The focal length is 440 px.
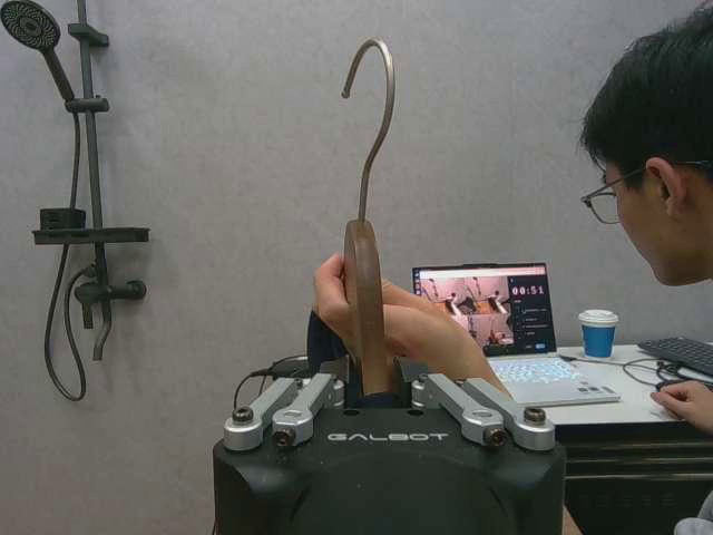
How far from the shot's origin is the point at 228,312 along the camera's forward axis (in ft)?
4.237

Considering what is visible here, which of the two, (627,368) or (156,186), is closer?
(627,368)

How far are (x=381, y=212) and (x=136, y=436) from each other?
1.010 m

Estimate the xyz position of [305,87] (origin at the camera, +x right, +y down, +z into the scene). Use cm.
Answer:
(-13.1, -51.8, 123.1)

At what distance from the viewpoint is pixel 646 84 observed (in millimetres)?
401

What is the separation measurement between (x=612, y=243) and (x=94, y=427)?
1.641 m

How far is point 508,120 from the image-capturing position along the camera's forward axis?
1.224 meters

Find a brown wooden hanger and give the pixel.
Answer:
[364,302]

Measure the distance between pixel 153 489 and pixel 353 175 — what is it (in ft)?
3.743

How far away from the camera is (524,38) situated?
3.950ft

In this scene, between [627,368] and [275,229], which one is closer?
[627,368]

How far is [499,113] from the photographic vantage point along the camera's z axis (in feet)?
4.013

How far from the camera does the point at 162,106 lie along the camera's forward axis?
1246 mm

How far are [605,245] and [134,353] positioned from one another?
4.667 feet

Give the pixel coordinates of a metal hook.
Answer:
(390, 91)

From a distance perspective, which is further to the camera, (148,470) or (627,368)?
(148,470)

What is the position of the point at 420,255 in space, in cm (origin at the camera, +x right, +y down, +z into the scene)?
(19.7, -4.3, 126.3)

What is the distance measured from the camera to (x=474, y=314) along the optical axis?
1.071 metres

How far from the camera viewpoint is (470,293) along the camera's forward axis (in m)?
1.078
